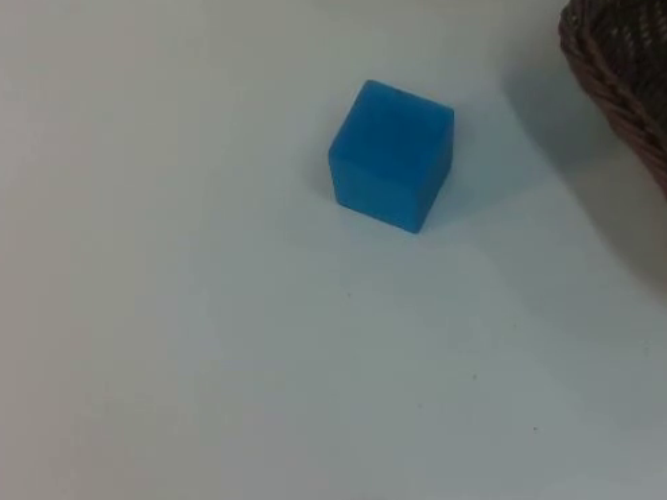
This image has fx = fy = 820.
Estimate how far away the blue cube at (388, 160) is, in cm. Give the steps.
Real size ≈ 6.6 cm
Edge pixels: (368, 214), (414, 95)
Apparent size = √((414 − 368)² + (214 − 95)²) = 128 px
Distance = focal length × real size / apparent size = 820 × 6.6 / 128 = 42.3 cm
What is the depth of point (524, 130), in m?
0.473
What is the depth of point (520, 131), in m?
0.473
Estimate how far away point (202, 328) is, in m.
0.428
